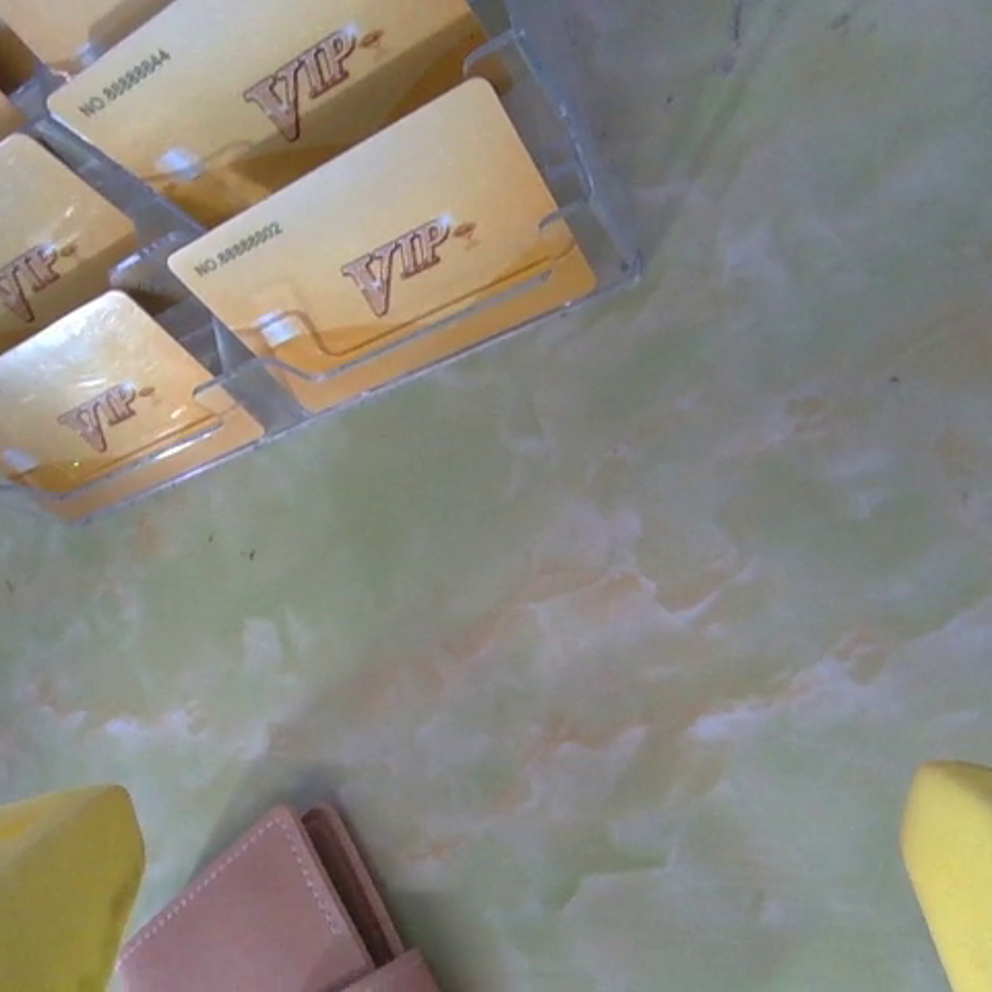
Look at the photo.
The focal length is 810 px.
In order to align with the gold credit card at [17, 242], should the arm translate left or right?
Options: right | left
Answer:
left
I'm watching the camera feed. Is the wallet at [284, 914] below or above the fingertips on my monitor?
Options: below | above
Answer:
below
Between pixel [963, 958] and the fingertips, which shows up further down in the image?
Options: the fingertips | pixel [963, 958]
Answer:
pixel [963, 958]
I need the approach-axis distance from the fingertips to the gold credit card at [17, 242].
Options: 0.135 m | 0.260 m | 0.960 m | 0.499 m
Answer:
0.135 m
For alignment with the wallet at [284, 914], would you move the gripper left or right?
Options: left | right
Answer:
left
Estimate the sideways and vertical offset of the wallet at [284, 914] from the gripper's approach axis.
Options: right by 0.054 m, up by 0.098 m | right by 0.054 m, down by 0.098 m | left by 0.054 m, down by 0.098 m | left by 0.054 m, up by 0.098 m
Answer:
left by 0.054 m, down by 0.098 m
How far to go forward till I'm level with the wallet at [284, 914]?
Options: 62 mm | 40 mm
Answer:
62 mm
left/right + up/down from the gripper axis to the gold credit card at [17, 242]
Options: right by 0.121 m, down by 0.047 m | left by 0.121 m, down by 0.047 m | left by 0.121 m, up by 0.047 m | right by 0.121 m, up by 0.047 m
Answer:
left by 0.121 m, up by 0.047 m
